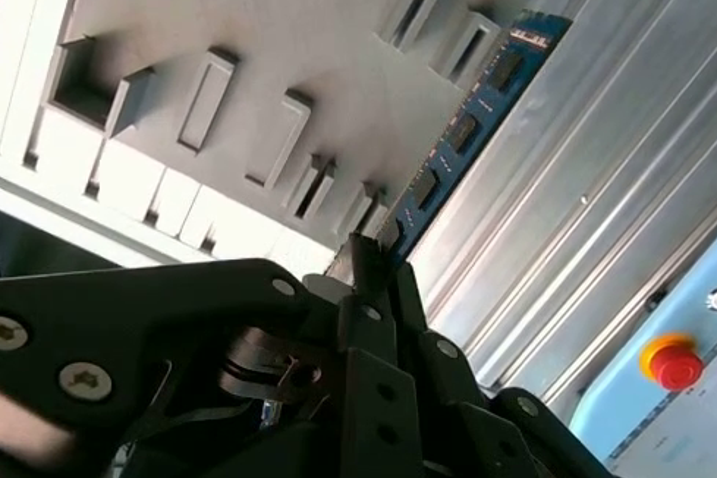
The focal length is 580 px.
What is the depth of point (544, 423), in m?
0.123
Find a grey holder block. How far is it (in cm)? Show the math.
Position in the image: (211, 81)
Edge pixels: (184, 146), (225, 51)
Apparent size = √((225 - 184)² + (146 - 51)²) = 103 px
Physical size ≈ 5.7 cm
Depth = focal length × physical size / apparent size = 580 × 5.7 / 103 = 32.1 cm
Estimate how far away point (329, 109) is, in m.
0.333
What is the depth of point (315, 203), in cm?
33.9
